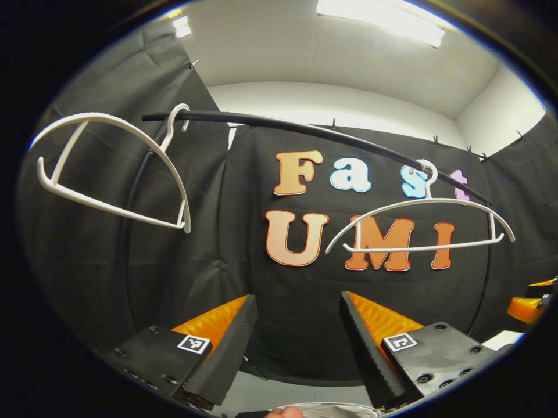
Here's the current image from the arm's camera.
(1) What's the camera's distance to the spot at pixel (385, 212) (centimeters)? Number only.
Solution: 83.2
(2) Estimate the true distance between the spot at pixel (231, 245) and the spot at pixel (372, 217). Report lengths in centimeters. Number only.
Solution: 74.4
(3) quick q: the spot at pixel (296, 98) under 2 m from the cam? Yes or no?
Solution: Yes
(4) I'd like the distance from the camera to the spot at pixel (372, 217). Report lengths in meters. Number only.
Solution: 0.840
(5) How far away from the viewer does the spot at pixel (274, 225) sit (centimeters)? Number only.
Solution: 93.1
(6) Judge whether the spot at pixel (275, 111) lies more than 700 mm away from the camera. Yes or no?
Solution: Yes
